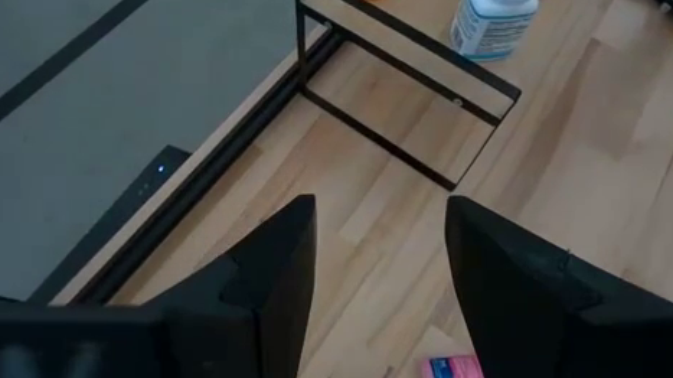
### sideways offset the white bottle near [497, 6] vs gripper
Answer in mm. No need to be exact. Count left as positive.
-97

### What's the gripper-frame vertical offset between the gripper's line and the white bottle near [497, 6]? Answer in mm. No need to be exact. Positive means up.
32

### If we only count the gripper's forward direction, how far is the white bottle near [497, 6] from the fingertips? Answer in mm. No need to be exact.
248

